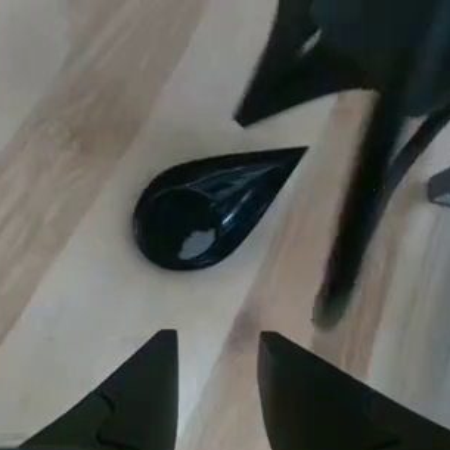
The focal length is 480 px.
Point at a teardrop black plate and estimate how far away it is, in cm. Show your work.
Location: (204, 204)
Edge pixels: (215, 157), (229, 254)
Apparent size = √((229 - 215)² + (254 - 157)²) = 98 px
Physical size ≈ 4.7 cm
Depth = focal length × physical size / apparent size = 480 × 4.7 / 98 = 23.0 cm
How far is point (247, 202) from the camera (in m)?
0.23
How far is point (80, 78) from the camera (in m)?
0.23
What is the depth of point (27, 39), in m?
0.23
